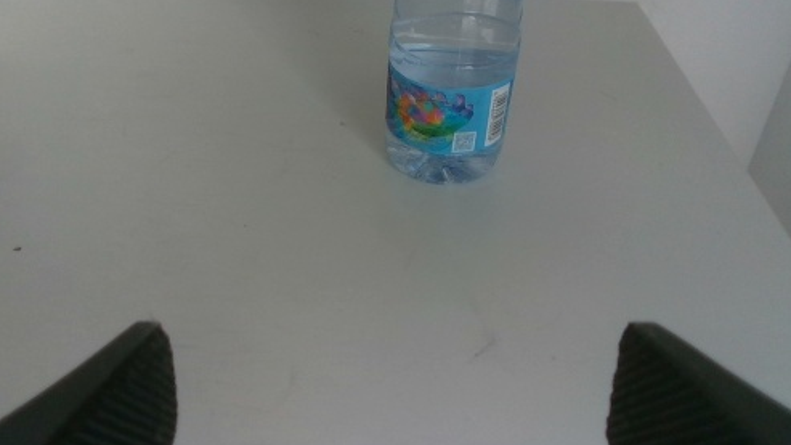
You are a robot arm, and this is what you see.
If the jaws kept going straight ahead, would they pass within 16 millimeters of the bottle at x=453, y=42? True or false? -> false
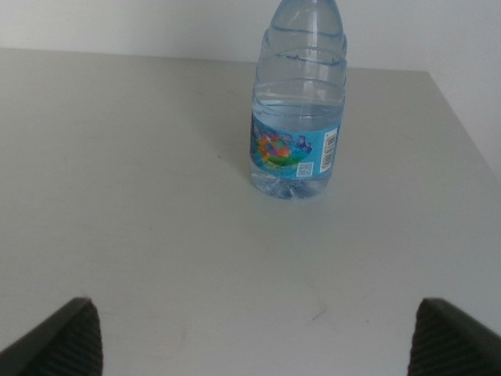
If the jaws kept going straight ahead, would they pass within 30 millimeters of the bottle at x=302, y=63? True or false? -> false
